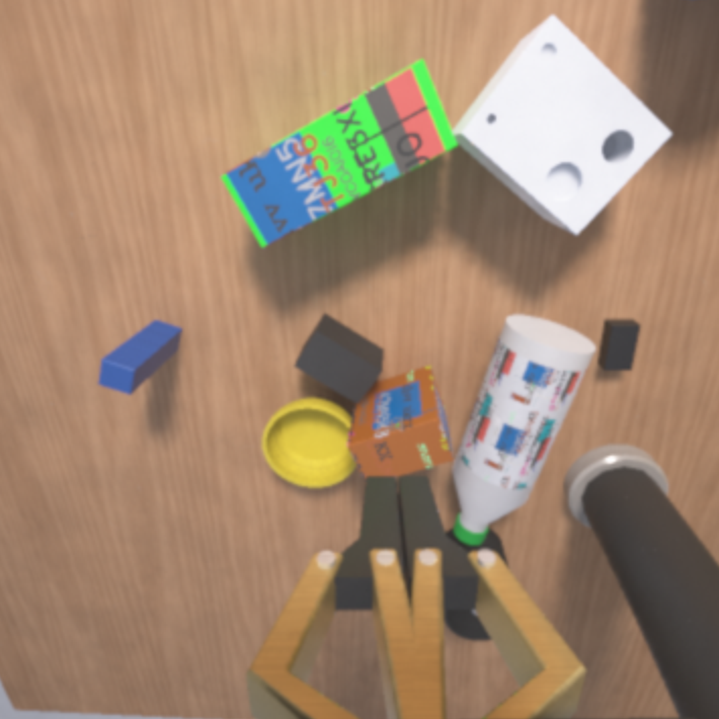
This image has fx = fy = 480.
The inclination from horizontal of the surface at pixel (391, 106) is 0°.
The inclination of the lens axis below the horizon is 65°.
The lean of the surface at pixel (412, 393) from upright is 0°.
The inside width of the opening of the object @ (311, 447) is 8.0 cm.
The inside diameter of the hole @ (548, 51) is 0.9 cm.
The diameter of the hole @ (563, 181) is 2.2 cm.
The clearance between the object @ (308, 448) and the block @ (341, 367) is 2.4 cm.
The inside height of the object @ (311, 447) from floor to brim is 2.4 cm.
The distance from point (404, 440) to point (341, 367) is 7.7 cm.
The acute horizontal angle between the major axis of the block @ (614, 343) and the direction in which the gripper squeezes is 88°.
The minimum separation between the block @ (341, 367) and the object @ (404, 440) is 0.6 cm.
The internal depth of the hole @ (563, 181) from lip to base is 0.6 cm.
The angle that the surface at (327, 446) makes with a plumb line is 89°.
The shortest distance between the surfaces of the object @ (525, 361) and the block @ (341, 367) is 8.4 cm.
